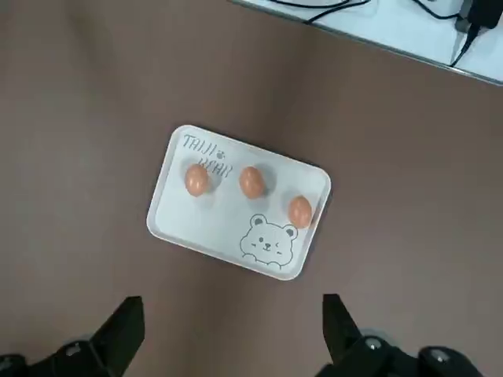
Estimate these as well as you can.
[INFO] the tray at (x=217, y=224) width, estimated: 12.3 inches
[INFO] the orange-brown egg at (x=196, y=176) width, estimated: 1.6 inches
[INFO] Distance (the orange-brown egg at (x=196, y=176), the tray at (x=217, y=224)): 4.1 inches
